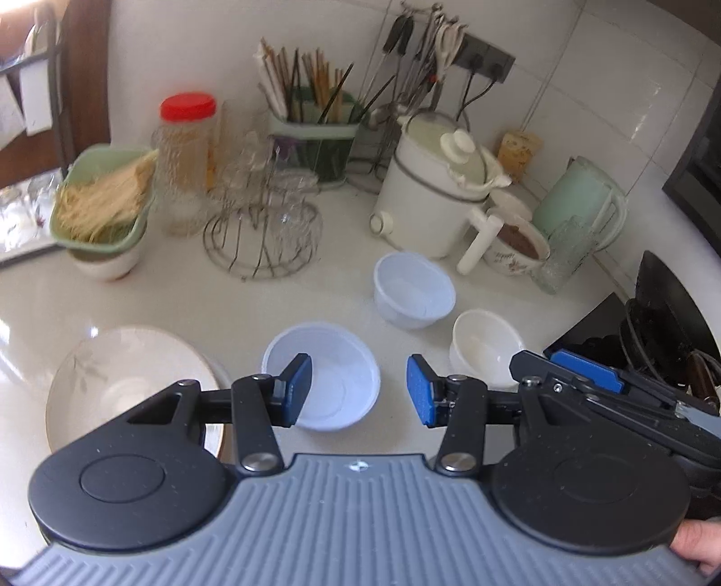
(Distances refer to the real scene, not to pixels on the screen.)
<question>Distance, the spot at pixel column 290, row 405 to the spot at pixel column 564, row 285?</question>
<answer>around 74.5cm</answer>
<question>Distance, the spot at pixel column 164, row 368 to the spot at pixel column 371, row 299?</question>
<answer>around 28.4cm</answer>
<question>Distance, the spot at pixel column 184, row 109 to the spot at pixel column 242, row 66?</question>
<answer>around 13.8cm</answer>
<question>For this image, determine the depth of the spot at pixel column 371, row 299.</question>
<answer>around 47.0cm</answer>
